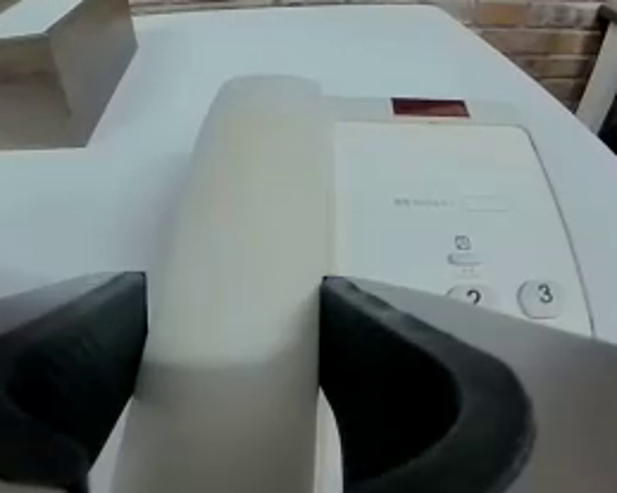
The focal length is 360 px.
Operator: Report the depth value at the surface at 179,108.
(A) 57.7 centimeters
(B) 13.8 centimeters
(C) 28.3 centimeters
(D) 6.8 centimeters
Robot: (C)
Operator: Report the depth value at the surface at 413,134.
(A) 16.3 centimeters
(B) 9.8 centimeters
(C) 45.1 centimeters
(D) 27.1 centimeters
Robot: (A)
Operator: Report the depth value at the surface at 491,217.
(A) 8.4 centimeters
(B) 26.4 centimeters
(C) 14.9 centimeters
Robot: (C)
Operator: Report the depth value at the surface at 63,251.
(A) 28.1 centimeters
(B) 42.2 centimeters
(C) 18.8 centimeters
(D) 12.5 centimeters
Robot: (C)
